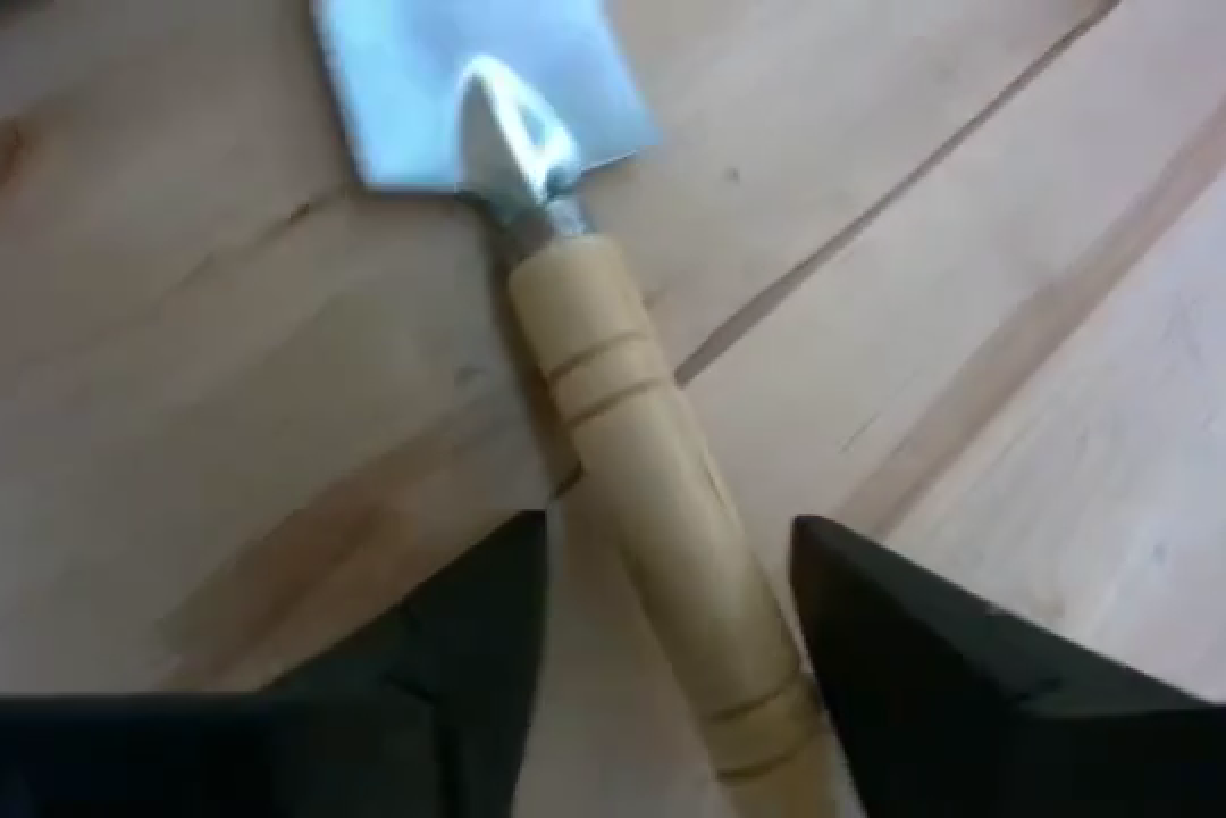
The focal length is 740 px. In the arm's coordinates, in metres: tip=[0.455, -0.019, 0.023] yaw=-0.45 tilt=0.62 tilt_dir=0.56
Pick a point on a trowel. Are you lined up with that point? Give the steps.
Trowel: at (634, 432)
Where the gripper would land if lowered straight down: (673, 544)
Error right in the image ≈ -0.010 m
Error up in the image ≈ 0.015 m
Image right, in the arm's axes = (cos(yaw), sin(yaw)) = (cos(-0.45), sin(-0.45)) = (0.900, -0.435)
Image up, in the arm's axes = (-sin(yaw), cos(yaw)) = (0.435, 0.900)
Move = error right × image right + error up × image up = -0.010 × (0.900, -0.435) + 0.015 × (0.435, 0.900) = (-0.002, 0.018) m
New position = tip + move = (0.455, -0.019) + (-0.002, 0.018) = (0.453, -0.001) m
Length of the move = √((-0.002)² + 0.018²) = 0.018 m
Lined up (within 0.02 m)? 0.018 < 0.02, so yes
